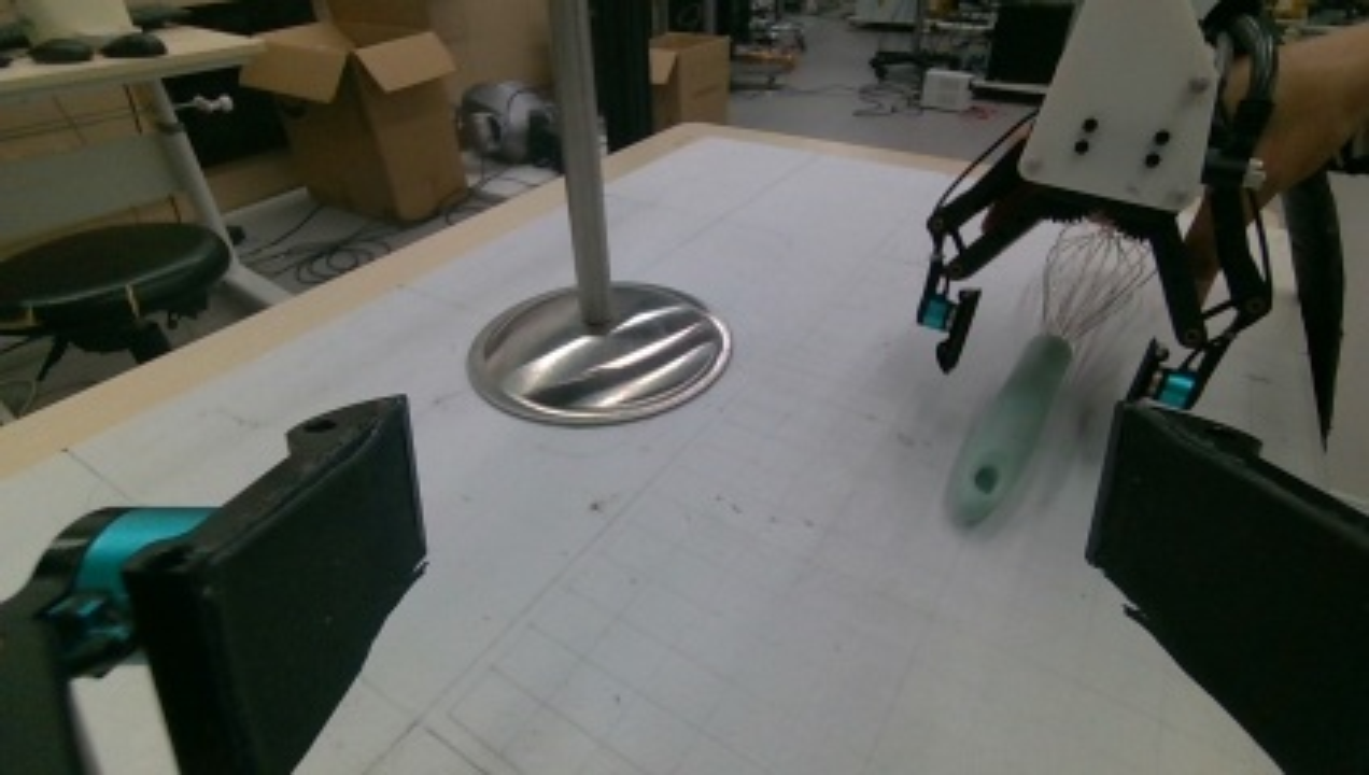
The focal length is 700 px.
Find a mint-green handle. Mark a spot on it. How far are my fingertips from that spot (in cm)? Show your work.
Where the fingertips would meet: at (748, 426), depth ≈ 11.2 cm
Mint-green handle: at (999, 444), depth ≈ 28.9 cm
Ahead = object depth - fingertip depth = 28.9 - 11.2 = 17.7 cm
Right of the fingertips ≈ 12.1 cm
Down from the fingertips ≈ 1.8 cm
Straight-line distance = √(ahead² + right² + down²) = √(17.7² + 12.1² + 1.8²) = 21.5 cm
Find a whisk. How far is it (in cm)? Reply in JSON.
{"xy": [1099, 266], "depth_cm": 47.2}
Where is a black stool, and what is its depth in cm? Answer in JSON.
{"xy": [88, 285], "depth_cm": 92.7}
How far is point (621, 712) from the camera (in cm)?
22.0
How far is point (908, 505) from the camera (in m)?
0.293
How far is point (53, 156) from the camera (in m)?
1.508
